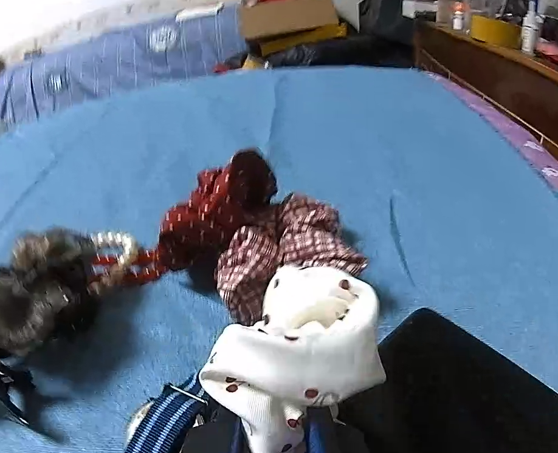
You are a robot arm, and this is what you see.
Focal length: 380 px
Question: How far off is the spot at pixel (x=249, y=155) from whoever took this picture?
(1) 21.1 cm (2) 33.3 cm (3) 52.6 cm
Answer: (1)

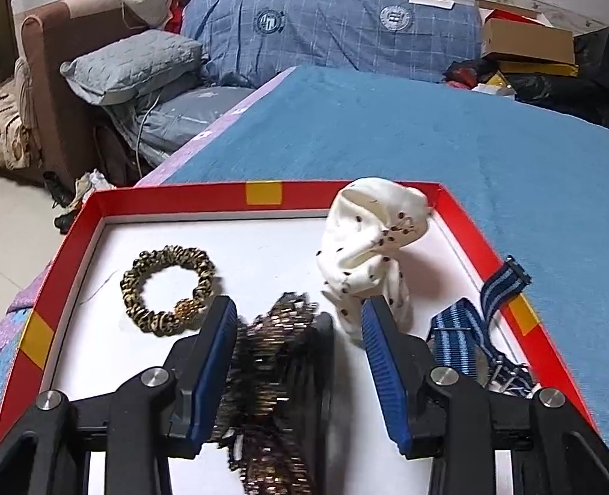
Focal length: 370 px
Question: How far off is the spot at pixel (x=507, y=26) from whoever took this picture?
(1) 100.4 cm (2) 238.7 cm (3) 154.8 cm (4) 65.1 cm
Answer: (1)

